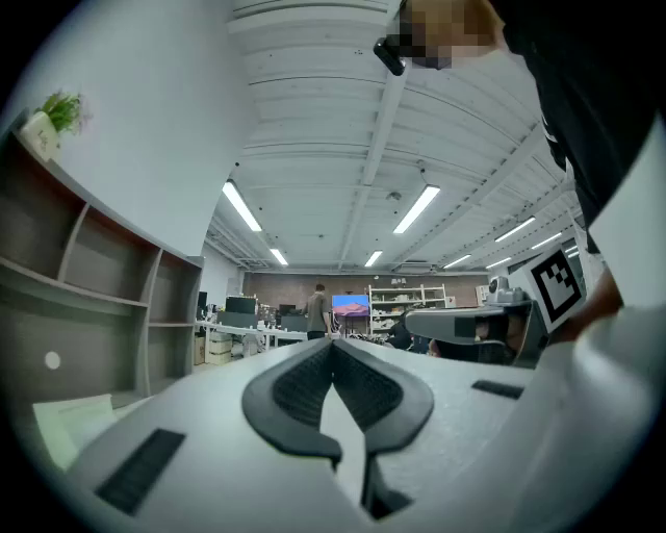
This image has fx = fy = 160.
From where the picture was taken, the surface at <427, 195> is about 1.77 metres away.
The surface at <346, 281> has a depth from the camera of 5.10 metres.
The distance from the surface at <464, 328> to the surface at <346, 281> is 5.03 metres.
